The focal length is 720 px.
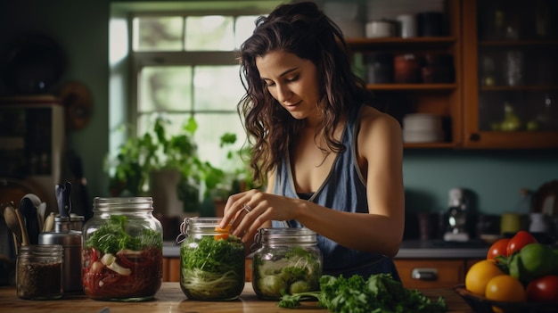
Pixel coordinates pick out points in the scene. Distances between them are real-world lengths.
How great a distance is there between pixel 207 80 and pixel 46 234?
276 centimetres

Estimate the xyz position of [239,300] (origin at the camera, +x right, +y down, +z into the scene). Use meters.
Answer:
(-0.09, 0.32, 1.62)

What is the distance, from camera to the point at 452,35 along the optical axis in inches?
155

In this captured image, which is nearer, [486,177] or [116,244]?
[116,244]

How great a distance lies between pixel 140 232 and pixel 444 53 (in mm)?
2826

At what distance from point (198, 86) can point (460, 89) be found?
5.17ft

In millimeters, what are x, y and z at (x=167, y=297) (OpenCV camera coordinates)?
(-263, 332, 1691)

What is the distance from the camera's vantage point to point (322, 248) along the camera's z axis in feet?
6.54

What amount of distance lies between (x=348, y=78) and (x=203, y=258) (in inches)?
31.4

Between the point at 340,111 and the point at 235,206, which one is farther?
the point at 340,111

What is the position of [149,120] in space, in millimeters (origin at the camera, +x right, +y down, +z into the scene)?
(-775, -213, 4293)

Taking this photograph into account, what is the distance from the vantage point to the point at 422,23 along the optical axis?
3.89 m

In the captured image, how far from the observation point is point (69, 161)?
13.2ft

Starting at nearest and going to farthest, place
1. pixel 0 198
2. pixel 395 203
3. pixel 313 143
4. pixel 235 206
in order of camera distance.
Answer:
1. pixel 235 206
2. pixel 395 203
3. pixel 313 143
4. pixel 0 198

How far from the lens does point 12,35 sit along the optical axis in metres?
4.22

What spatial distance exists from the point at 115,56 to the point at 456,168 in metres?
2.10

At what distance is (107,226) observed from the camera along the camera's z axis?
1.60 m

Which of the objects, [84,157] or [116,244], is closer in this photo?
[116,244]

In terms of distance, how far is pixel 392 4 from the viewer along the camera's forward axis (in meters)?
3.95

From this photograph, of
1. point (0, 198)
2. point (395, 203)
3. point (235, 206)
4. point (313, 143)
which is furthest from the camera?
point (0, 198)

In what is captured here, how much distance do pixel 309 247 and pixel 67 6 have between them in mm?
3111

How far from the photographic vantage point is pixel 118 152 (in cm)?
423

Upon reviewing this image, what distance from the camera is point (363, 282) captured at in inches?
57.1
